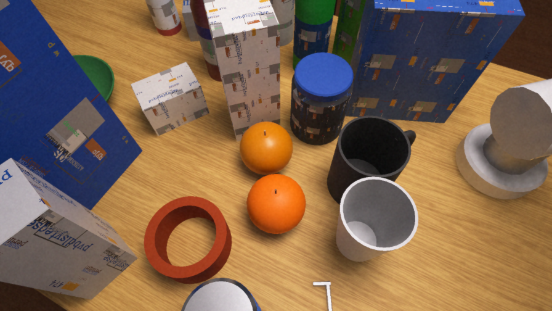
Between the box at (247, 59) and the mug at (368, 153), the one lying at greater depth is the mug.
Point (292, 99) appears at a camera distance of 18.2 inches.
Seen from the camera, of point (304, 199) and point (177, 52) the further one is point (177, 52).
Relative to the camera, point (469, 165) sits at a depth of 18.2 inches.
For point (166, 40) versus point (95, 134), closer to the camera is point (95, 134).
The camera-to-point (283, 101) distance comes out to 22.1 inches.
